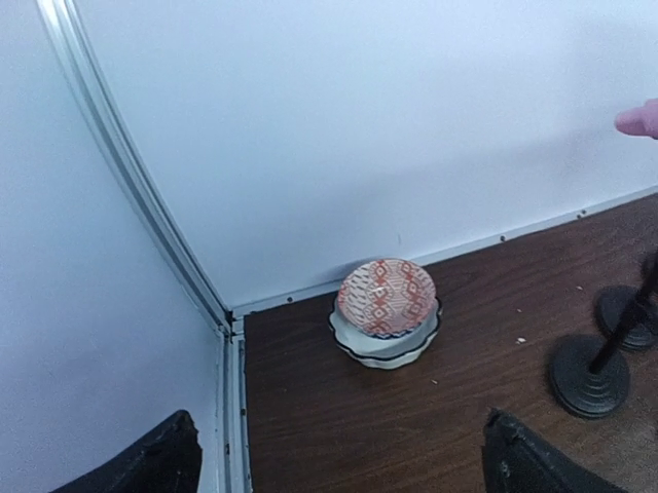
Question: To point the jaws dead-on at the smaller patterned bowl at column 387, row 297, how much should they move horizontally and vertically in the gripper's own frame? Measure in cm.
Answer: The gripper should go 6.1 centimetres to the right and 15.2 centimetres down.

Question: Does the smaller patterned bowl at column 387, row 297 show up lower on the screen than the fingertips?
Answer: No.

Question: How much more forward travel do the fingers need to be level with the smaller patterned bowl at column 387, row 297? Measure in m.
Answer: Roughly 0.335 metres.

